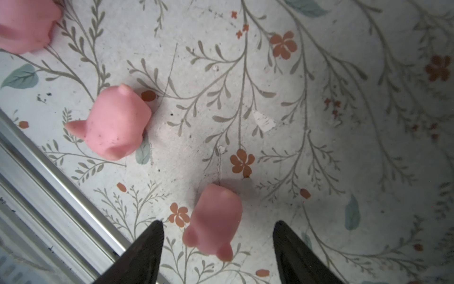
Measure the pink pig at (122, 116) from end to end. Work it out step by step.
Actual size ≈ 3.9 cm
Edges: (89, 147), (141, 99)
Size in the image = sqrt((141 - 89)^2 + (147 - 99)^2) = 71 px
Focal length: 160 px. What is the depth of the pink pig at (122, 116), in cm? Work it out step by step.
Distance from the camera = focal length * actual size / size in the image = 160 * 3.9 / 71 = 8.8 cm
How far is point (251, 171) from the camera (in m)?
0.113
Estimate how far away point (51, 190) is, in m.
0.134
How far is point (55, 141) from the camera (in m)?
0.124
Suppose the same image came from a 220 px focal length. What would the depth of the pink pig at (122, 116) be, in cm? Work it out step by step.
Distance from the camera = focal length * actual size / size in the image = 220 * 3.9 / 71 = 12.1 cm
